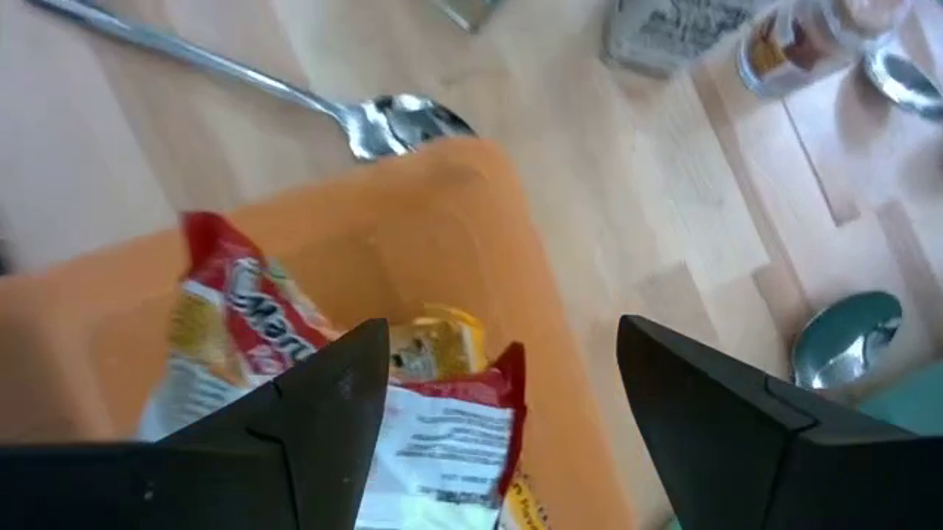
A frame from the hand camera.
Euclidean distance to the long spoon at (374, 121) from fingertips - 5 inches
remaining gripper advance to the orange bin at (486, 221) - 5 inches
